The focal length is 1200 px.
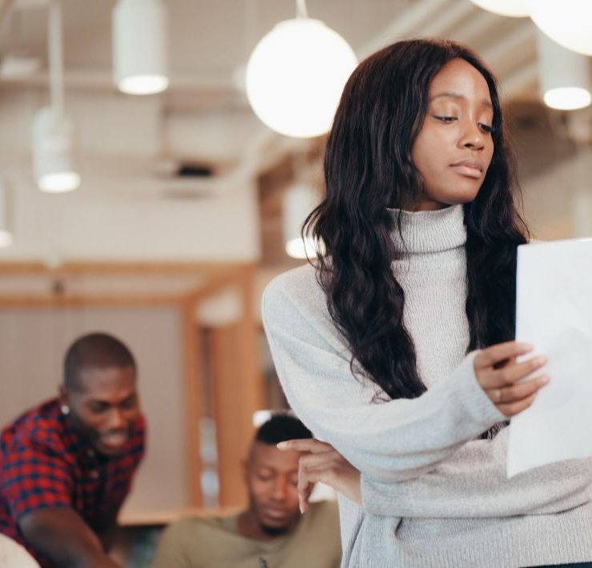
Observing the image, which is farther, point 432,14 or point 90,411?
point 432,14

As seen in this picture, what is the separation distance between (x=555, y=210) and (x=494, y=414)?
5650mm

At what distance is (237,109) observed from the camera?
6.30 m

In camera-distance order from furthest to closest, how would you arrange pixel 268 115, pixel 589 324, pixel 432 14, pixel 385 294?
pixel 432 14 → pixel 268 115 → pixel 385 294 → pixel 589 324

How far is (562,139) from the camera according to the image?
6.74 m

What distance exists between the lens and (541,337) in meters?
1.08

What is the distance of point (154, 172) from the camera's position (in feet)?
20.9

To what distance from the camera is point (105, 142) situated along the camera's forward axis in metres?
6.06

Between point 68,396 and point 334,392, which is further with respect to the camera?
point 68,396

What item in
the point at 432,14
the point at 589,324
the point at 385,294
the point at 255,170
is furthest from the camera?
the point at 255,170

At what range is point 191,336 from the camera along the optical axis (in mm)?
8352

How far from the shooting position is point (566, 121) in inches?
238

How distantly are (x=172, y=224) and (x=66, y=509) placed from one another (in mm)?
4258

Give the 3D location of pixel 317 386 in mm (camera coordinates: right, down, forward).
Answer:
(22, 108, 1267)

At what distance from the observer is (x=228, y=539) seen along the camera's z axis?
2.45 m

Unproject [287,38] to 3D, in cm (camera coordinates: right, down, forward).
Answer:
(-2, -47, 231)

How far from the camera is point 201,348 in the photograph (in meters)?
8.92

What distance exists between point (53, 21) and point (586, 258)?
3727 millimetres

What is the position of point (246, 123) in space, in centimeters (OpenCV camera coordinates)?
(-26, -84, 630)

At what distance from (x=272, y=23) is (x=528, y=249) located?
4072mm

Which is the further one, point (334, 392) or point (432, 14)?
point (432, 14)

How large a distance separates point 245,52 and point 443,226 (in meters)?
4.18

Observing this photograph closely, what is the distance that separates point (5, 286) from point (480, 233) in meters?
7.14
